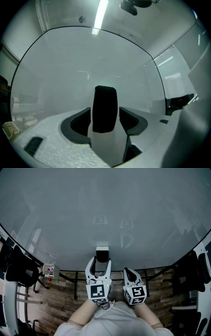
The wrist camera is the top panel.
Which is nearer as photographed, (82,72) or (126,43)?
(82,72)

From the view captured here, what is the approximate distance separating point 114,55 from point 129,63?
78 millimetres

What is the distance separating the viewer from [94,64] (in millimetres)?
150

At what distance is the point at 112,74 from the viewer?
160mm

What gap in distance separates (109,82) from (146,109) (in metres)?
0.21

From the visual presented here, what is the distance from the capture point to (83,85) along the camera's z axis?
12.2cm

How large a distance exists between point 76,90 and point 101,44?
0.22 metres

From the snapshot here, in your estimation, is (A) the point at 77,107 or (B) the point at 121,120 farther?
(A) the point at 77,107

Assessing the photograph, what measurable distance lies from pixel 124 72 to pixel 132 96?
93mm

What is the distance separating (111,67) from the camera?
0.547 ft

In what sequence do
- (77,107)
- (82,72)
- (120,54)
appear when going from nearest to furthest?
(77,107), (82,72), (120,54)

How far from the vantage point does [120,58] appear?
0.20m

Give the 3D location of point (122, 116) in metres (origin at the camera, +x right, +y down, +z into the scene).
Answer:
(0.029, 0.057, 0.074)

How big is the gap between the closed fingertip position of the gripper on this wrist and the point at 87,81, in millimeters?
85

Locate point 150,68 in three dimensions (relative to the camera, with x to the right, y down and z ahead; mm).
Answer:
(351, -121, 300)

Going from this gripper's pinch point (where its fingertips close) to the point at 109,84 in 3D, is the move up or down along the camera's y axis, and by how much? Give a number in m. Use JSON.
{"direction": "up", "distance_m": 0.051}

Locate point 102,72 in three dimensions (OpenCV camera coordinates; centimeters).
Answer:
(-0.9, -3.6, 15.0)

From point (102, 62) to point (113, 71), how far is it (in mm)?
50

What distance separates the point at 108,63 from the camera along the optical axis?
0.551 feet

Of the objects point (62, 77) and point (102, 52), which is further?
point (102, 52)

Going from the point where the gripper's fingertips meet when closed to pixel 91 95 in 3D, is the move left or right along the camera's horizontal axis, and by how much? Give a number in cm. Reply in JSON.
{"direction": "left", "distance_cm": 4.5}

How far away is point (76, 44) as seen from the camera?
0.499 ft

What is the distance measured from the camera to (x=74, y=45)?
0.15m

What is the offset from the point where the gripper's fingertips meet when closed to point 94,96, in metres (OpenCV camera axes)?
(-0.036, -0.024, 0.006)

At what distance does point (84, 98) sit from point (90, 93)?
0.062 feet

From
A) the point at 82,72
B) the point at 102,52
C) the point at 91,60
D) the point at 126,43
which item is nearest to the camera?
the point at 82,72

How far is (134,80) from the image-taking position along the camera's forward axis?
0.611ft
